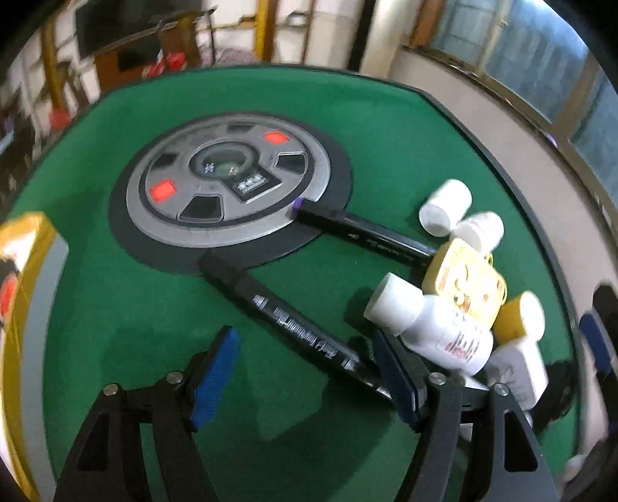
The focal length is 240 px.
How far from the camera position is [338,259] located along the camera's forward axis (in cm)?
16.4

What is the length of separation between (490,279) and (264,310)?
0.524 feet

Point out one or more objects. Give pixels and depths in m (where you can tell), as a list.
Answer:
- grey disc [232, 185]: 0.189 m
- yellow jar [519, 317]
- black marker [294, 321]: 0.118 m
- cream case [465, 286]: 0.137 m

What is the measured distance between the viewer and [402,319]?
0.402 feet

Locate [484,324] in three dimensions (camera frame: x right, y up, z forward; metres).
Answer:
(0.122, -0.048, 0.127)

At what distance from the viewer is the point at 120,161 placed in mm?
202

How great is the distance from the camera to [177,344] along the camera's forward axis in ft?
0.38

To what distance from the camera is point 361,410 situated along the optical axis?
0.11m

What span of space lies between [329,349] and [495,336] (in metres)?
0.14

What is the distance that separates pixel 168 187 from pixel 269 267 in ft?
0.40

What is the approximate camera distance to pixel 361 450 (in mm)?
97

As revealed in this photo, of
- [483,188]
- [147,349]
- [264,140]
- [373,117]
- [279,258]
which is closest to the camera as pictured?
[147,349]

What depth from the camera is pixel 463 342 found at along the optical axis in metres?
0.11

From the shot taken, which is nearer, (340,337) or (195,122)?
(340,337)

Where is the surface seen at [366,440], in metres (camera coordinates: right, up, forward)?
(0.033, -0.106, 0.101)

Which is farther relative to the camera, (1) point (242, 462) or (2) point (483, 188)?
(2) point (483, 188)

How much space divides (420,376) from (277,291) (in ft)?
0.32

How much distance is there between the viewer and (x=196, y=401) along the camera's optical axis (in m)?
0.06
